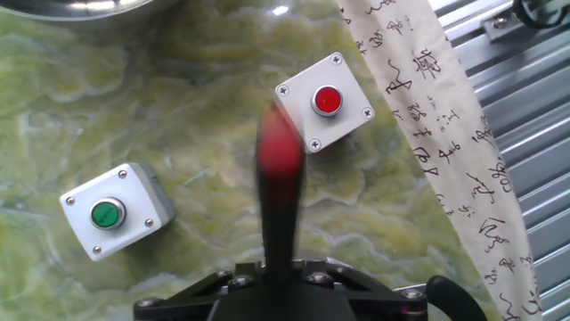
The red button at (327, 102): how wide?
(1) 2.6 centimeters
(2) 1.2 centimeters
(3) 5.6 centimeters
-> 1
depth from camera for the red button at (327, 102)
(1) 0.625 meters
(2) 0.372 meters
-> 2
